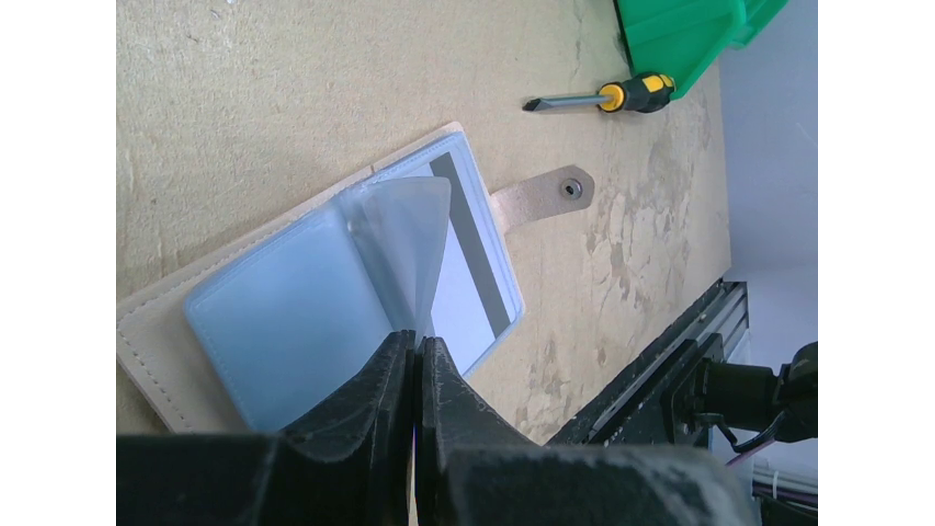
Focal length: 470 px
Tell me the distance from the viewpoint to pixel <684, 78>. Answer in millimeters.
The camera's distance to pixel <684, 78> comes out to 368 millimetres.

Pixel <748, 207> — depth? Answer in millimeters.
Pixel <748, 207> appears at a camera distance of 698 millimetres.

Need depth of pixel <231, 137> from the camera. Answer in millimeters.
Pixel <231, 137> appears at a camera distance of 136 millimetres.

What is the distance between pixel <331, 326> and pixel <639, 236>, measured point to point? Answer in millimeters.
Pixel <331, 326> and pixel <639, 236> are 312 millimetres apart.

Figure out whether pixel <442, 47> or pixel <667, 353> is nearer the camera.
Of the two, pixel <667, 353> and pixel <442, 47>, the one nearest the camera is pixel <442, 47>.

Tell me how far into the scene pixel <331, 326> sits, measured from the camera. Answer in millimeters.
The distance between the lens and pixel <331, 326> is 156 millimetres.

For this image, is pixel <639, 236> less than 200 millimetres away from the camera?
No

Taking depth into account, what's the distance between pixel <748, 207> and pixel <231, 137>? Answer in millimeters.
Pixel <231, 137> lies at a distance from pixel <748, 207> of about 737 millimetres.

